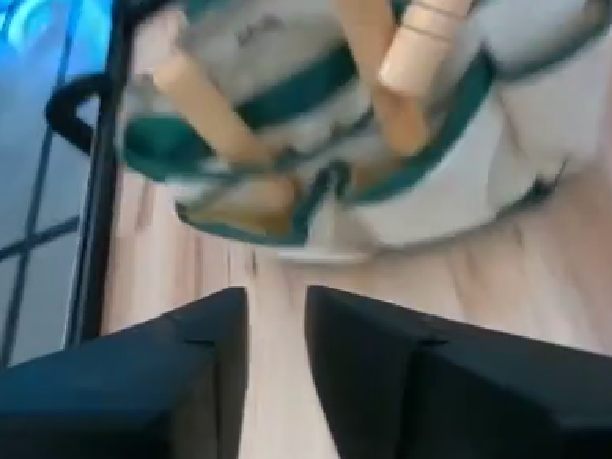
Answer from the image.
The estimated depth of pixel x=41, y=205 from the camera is 207.1cm.
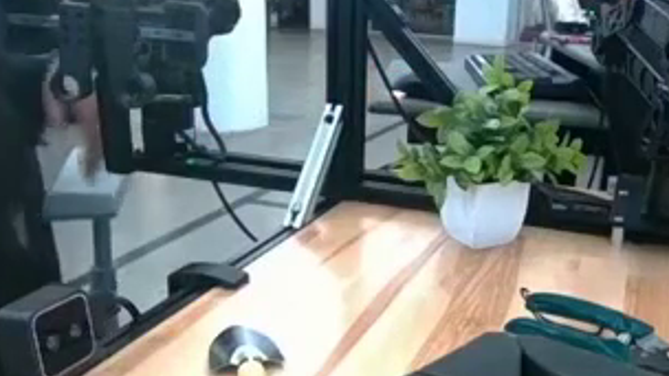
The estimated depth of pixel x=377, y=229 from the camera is 74.2cm.
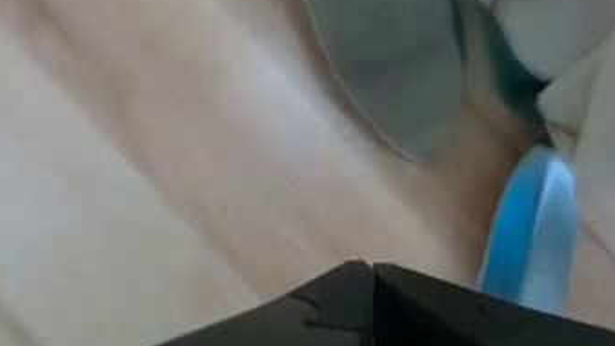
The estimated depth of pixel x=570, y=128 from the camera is 14.3cm.
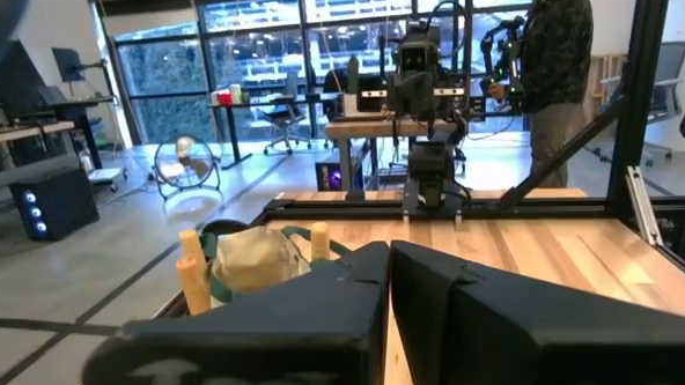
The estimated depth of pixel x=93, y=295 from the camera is 220.6cm.
